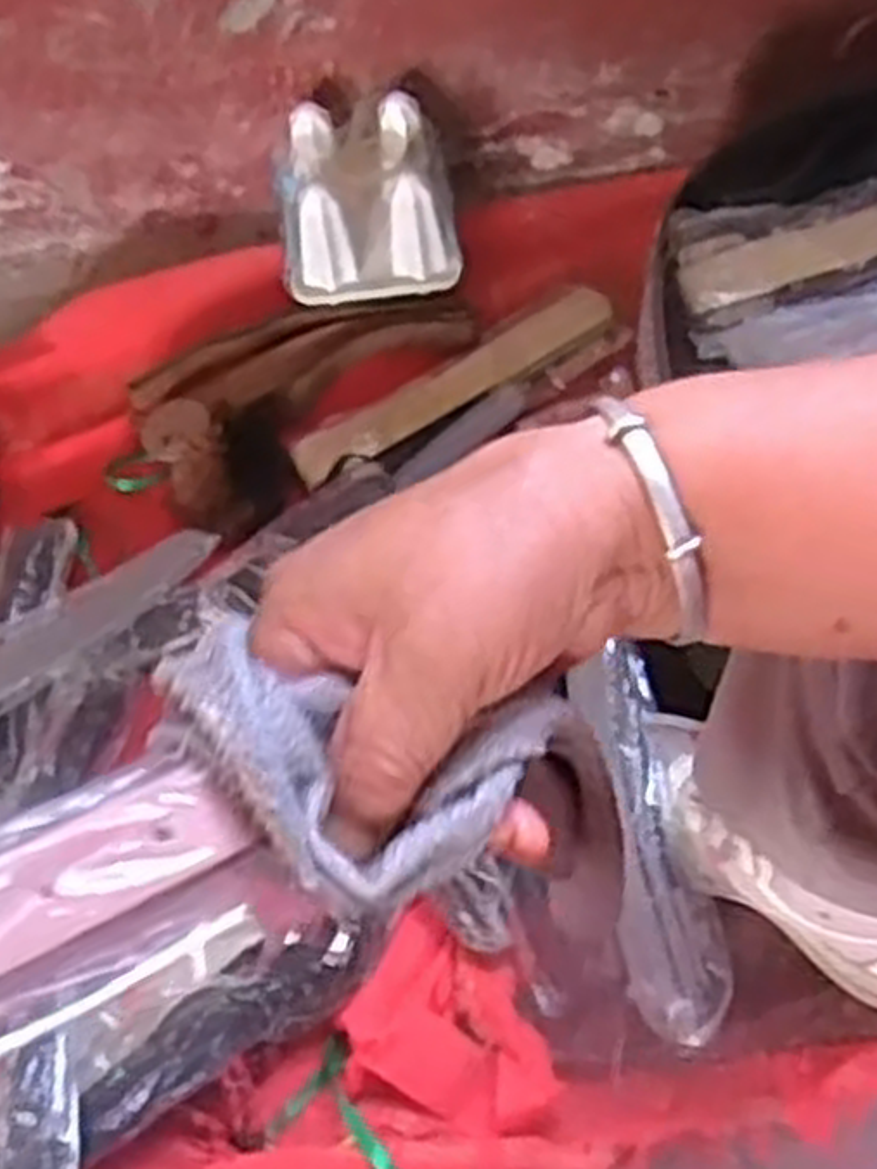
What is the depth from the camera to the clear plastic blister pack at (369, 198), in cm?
95.1
